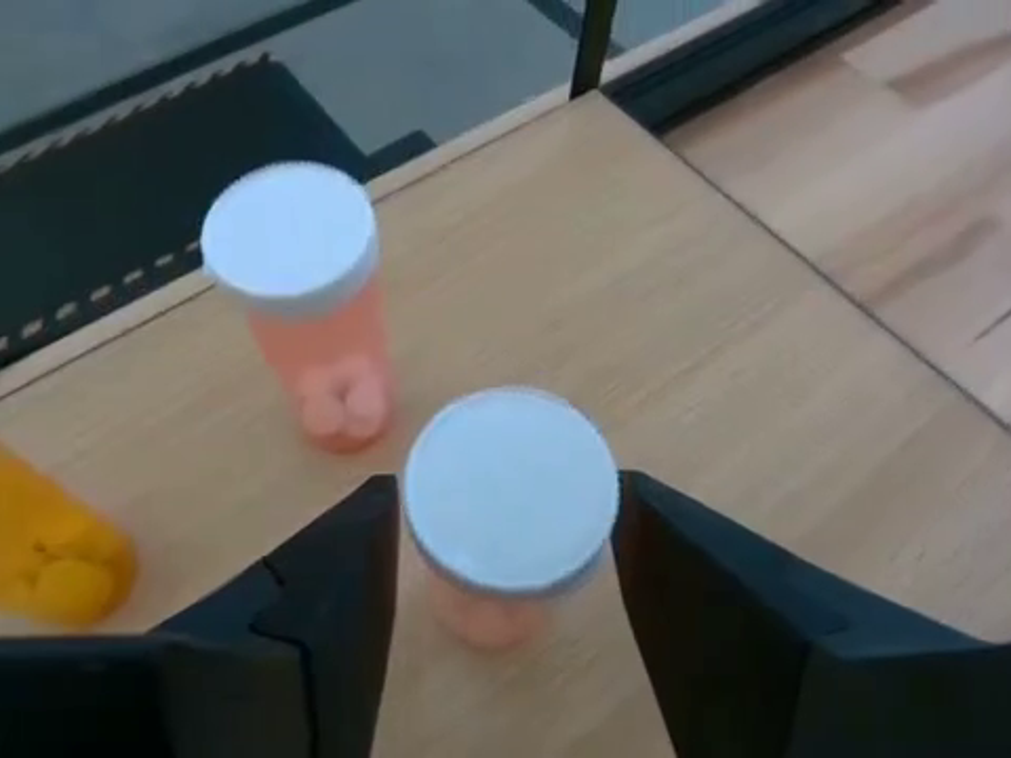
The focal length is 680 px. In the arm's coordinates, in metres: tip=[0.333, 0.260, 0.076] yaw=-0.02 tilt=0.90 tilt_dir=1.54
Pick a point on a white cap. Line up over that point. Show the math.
White cap: at (512, 495)
Going straight down, the gripper lands at: (503, 504)
Error right in the image ≈ -0.002 m
Error up in the image ≈ -0.009 m
Image right, in the arm's axes = (cos(yaw), sin(yaw)) = (cos(-0.02), sin(-0.02)) = (1.000, -0.020)
Image up, in the arm's axes = (-sin(yaw), cos(yaw)) = (0.020, 1.000)
Move = error right × image right + error up × image up = -0.002 × (1.000, -0.020) + (-0.009) × (0.020, 1.000) = (-0.002, -0.009) m
Target = tip + move = (0.333, 0.260) + (-0.002, -0.009) = (0.331, 0.251) m
Length of the move = √((-0.002)² + (-0.009)²) = 0.009 m
Lined up before moving (within 0.02 m)? 0.009 < 0.02, so yes
